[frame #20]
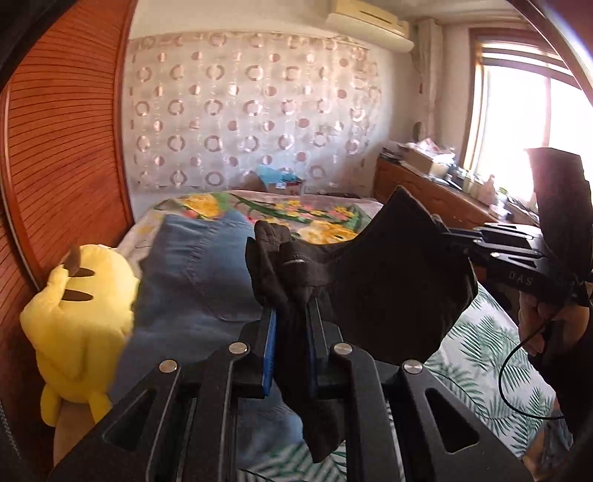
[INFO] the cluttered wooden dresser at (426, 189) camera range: 156 centimeters
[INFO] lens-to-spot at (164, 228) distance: 25 centimeters
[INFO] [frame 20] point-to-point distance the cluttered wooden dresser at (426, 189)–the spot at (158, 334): 193 centimeters
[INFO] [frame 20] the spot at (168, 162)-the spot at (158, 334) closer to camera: The spot at (158, 334)
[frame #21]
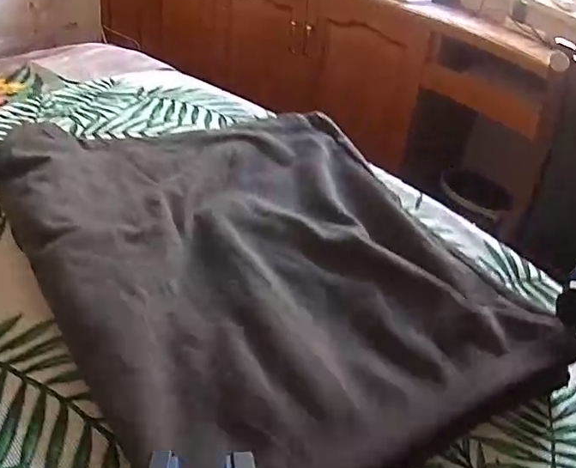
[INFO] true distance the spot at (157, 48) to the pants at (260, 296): 196 centimeters
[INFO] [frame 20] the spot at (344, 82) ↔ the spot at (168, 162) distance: 173 centimeters
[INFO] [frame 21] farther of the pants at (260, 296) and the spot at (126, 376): The pants at (260, 296)
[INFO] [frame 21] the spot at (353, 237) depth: 26 centimeters
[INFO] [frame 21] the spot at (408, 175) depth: 150 centimeters
